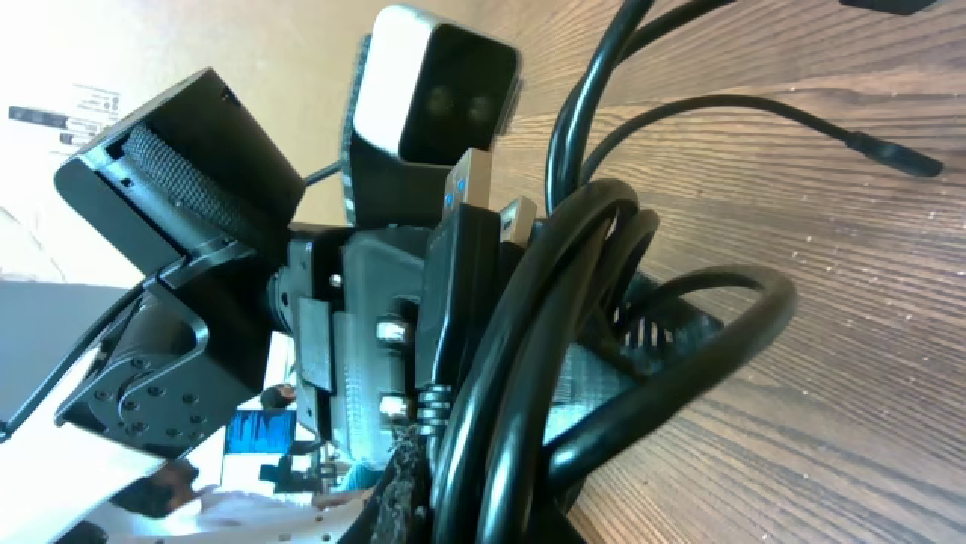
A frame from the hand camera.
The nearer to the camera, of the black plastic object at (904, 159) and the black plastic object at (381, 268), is the black plastic object at (381, 268).
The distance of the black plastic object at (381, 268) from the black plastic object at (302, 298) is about 3.5 centimeters.
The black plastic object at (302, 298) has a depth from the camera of 14.4 centimeters.
